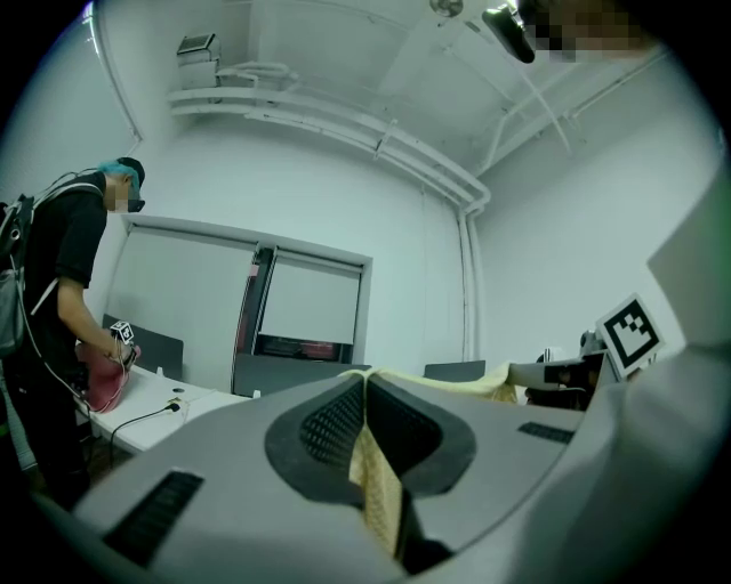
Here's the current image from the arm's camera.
depth to the point at column 339, row 195	130 centimetres
depth reading for the point at column 344, row 363	128 centimetres
the point at column 423, row 208 distance from viewpoint	167 centimetres
the point at column 442, row 229 range from camera	172 centimetres
